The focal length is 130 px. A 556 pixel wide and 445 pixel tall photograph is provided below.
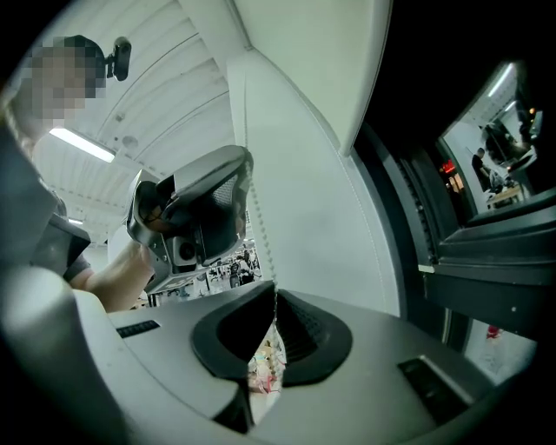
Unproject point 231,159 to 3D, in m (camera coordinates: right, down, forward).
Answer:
(-0.039, -0.056, 0.109)

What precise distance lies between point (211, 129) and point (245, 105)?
155.0 centimetres

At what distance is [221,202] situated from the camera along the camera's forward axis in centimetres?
13.1

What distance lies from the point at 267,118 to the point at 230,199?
1.065ft

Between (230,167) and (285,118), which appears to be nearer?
(230,167)

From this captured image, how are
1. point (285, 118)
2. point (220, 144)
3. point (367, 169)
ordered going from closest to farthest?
point (367, 169) < point (285, 118) < point (220, 144)

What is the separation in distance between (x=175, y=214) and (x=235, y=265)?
452.6 centimetres

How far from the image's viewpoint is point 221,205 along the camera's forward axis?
132 mm

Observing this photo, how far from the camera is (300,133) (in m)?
0.275

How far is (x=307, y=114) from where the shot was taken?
0.918ft

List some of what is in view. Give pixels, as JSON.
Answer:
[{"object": "bead chain", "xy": [266, 250]}]

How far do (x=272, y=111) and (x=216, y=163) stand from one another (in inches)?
13.34

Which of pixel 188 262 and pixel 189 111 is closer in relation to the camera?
pixel 188 262

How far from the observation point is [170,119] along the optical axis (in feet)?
3.460

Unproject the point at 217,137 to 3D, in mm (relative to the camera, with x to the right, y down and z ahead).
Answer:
(-803, -1185, 1581)

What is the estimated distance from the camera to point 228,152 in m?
0.109

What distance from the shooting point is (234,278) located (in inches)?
162.00

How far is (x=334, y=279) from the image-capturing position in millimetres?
202
